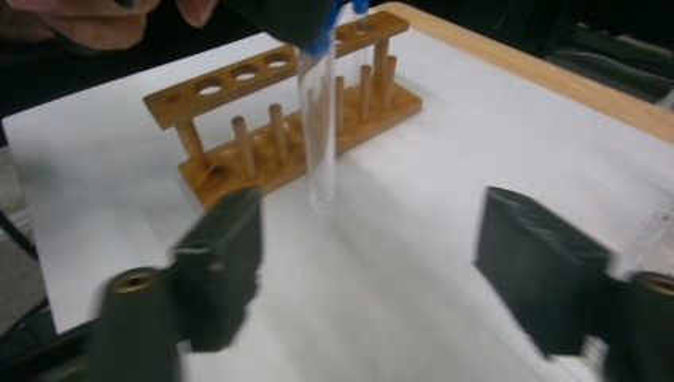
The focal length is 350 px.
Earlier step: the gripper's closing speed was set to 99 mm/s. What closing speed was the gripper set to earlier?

The gripper's closing speed was set to 99 mm/s.

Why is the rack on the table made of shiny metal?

The rack isn't metal; it looks like it is made of wood.

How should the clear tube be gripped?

Hold it gently and keep it steady, since squeezing too hard could crack it.

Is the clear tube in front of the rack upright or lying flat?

Roughly upright

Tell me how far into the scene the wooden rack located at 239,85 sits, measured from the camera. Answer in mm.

255

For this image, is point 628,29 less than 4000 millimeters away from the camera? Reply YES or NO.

YES

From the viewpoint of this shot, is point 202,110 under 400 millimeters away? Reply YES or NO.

YES

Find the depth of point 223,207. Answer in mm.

86

